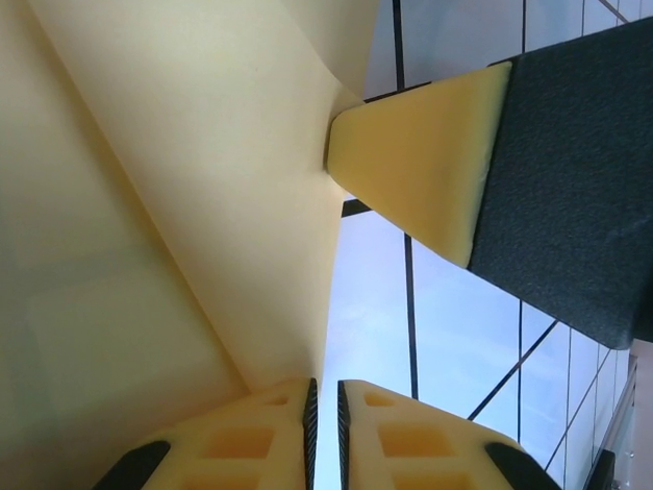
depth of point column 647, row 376 Close to 57.4 cm.
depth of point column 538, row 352 Close to 23.6 cm.
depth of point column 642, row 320 Close to 7.8 cm.
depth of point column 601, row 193 Close to 6.7 cm.
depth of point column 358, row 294 Close to 11.3 cm.
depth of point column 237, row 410 Close to 7.5 cm.
